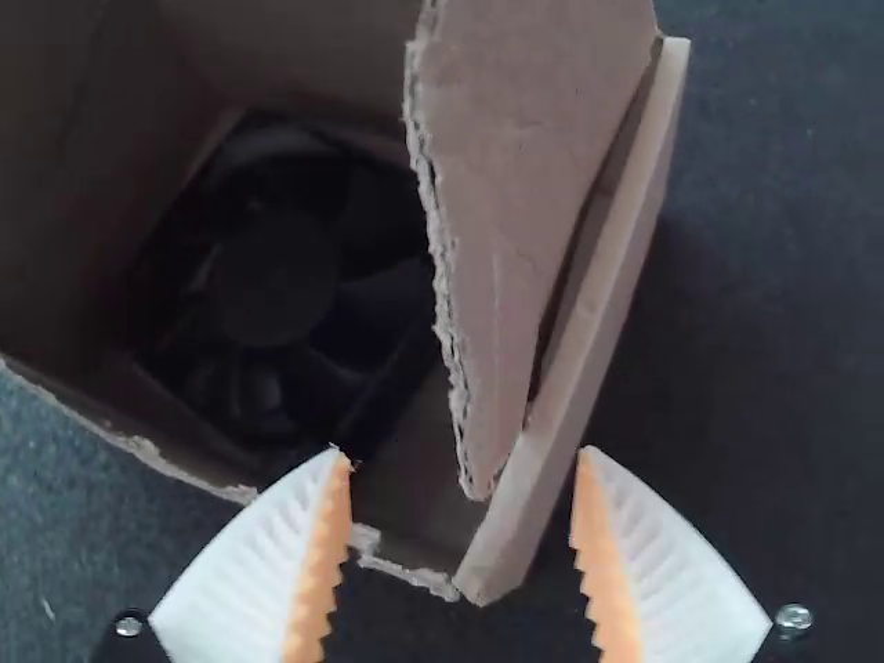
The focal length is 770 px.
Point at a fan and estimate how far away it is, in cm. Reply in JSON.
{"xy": [296, 341], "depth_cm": 22.9}
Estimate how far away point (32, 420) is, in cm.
24.7
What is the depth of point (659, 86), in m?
0.148
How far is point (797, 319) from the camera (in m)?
0.213
